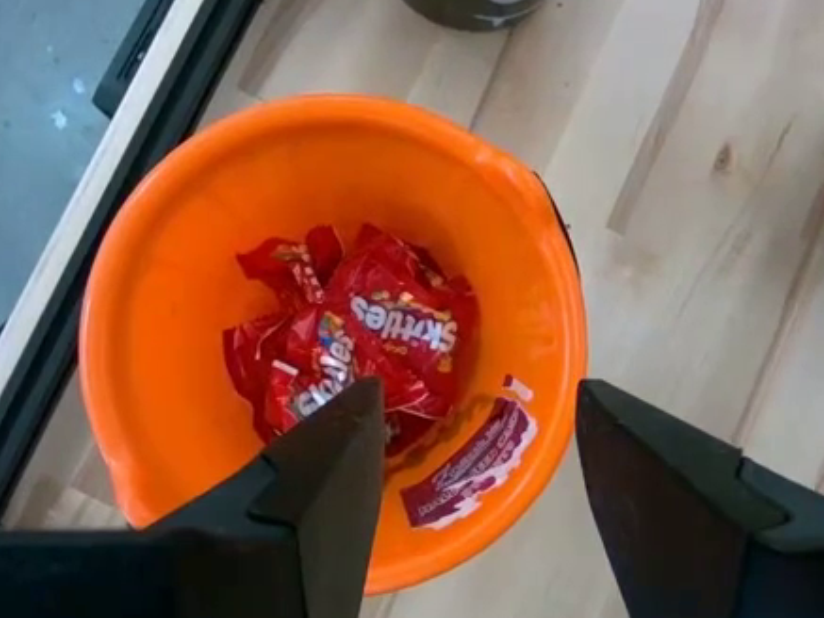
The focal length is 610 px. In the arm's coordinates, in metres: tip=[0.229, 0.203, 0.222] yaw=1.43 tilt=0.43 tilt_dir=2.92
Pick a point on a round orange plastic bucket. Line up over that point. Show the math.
Round orange plastic bucket: pixel (161, 274)
Where the gripper would land: (439, 370)
Offset right in the picture: about -0.103 m
Offset up in the picture: about 0.037 m
Picture right, in the arm's axes = (cos(yaw), sin(yaw)) = (cos(1.43), sin(1.43)) = (0.140, 0.990)
Picture up, in the arm's axes = (-sin(yaw), cos(yaw)) = (-0.990, 0.140)
Move = offset right * picture right + offset up * picture up = -0.103 * (0.140, 0.990) + 0.037 * (-0.990, 0.140) = (-0.051, -0.097) m
Target = tip + move = (0.229, 0.203) + (-0.051, -0.097) = (0.178, 0.106) m
Distance to move = sqrt((-0.051)^2 + (-0.097)^2) = 0.110 m
Already lined up (within 0.02 m)? 0.110 >= 0.02, so no
